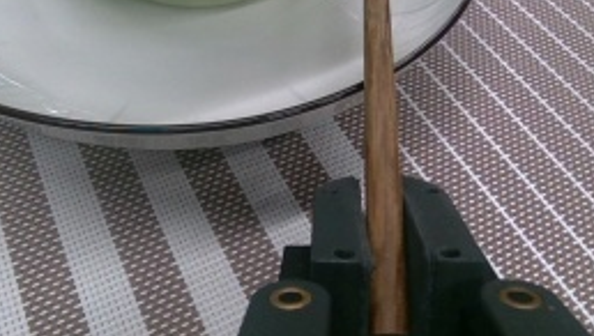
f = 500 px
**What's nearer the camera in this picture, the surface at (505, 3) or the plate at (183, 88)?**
plate at (183, 88)

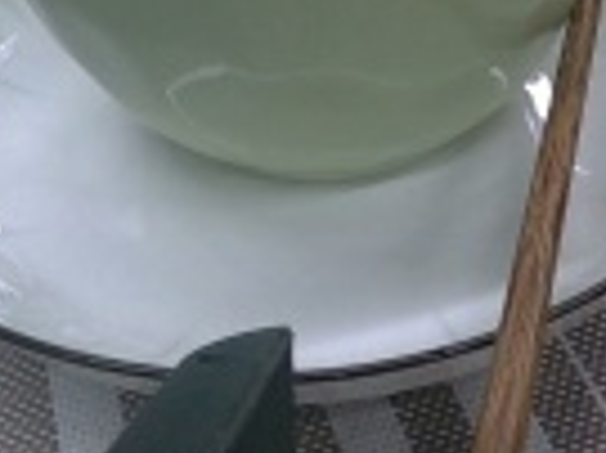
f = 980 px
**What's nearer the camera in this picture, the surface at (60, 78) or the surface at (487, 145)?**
surface at (487, 145)

